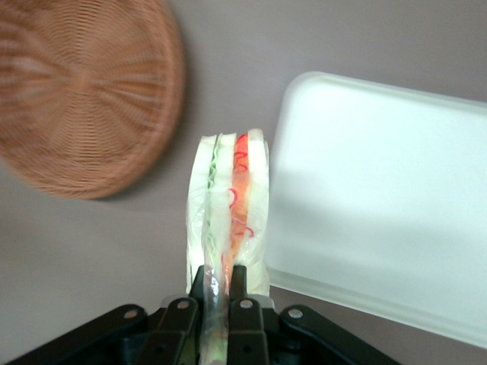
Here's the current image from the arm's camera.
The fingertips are 9 in off the tabletop.
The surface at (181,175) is 0 in above the tabletop.
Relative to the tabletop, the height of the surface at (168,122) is 2 in.
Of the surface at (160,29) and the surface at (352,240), the surface at (352,240) is lower.
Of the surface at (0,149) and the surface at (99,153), the surface at (0,149) is higher.
